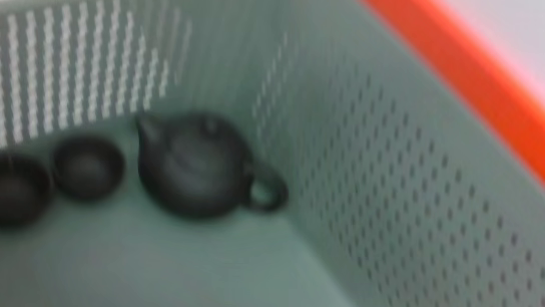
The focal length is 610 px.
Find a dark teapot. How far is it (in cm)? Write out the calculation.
Pixel: (198, 169)
Endpoints: (138, 166), (263, 164)
Size in the image = sqrt((263 - 138)^2 + (166 - 164)^2) = 125 px
Actual size ≈ 8.6 cm
Depth = focal length * actual size / size in the image = 610 * 8.6 / 125 = 42.0 cm
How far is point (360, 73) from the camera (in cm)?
34.4
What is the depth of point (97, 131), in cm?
41.4
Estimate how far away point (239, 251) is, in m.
0.420
